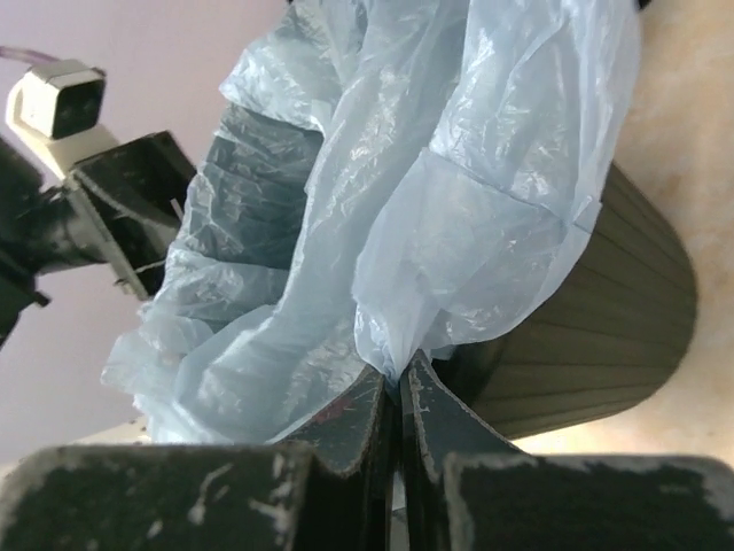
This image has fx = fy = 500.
The camera depth at point 336,410 is 9.2cm.
Point 580,52 sits 13.9cm from the camera.
A string stretched from point 522,83 to point 571,349 would measure 12.8cm.
The depth of point 640,137 is 37.6cm.
The camera sees point 571,349 at a depth of 21.9cm.
From the lens, point 371,380 is about 10.8cm away.
